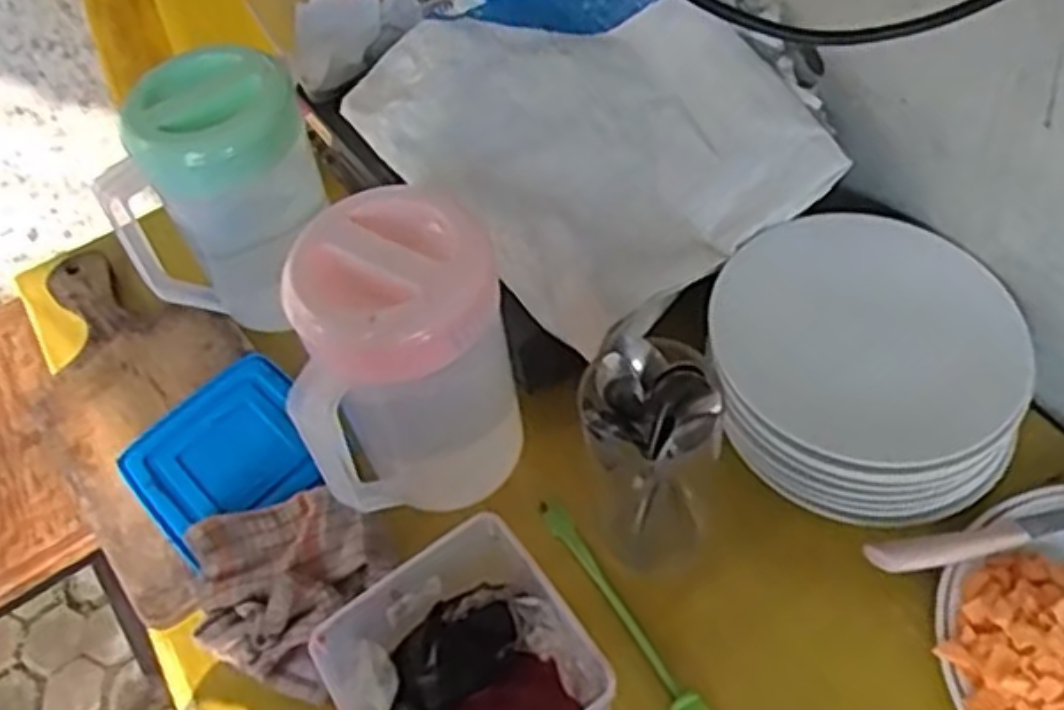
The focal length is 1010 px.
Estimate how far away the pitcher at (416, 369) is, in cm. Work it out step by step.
Opposite edges: (414, 187), (416, 510)
Real size ≈ 21.2 cm
Size in pixels = sqrt((416 - 414)^2 + (510 - 187)^2) = 323 px
Depth = focal length * real size / size in pixels = 1010 * 21.2 / 323 = 66.3 cm
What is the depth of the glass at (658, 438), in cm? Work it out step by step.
Opposite edges: (646, 336), (646, 572)
Real size ≈ 14.9 cm
Size in pixels = 572 - 336 = 236 px
Depth = focal length * real size / size in pixels = 1010 * 14.9 / 236 = 63.8 cm
